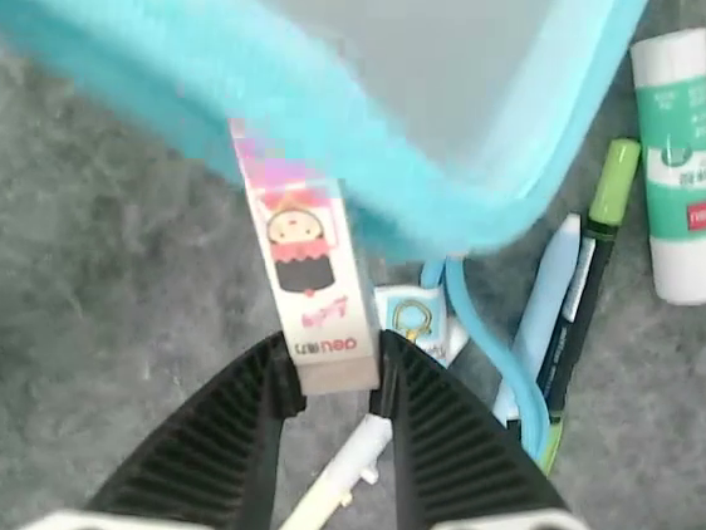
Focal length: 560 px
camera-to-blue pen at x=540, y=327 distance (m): 0.190
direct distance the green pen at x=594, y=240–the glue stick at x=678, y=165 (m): 0.033
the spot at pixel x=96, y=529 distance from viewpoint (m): 0.075
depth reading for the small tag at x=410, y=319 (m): 0.187
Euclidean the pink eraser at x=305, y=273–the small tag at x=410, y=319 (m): 0.084
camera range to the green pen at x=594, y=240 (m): 0.181
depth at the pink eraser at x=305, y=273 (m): 0.110
